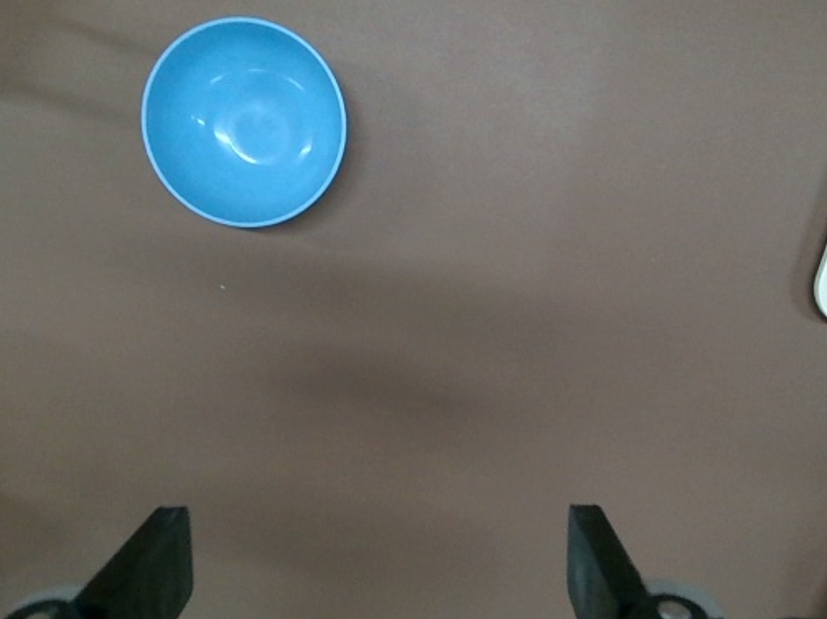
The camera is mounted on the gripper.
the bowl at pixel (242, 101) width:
13.3 cm
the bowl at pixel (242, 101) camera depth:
44.6 cm
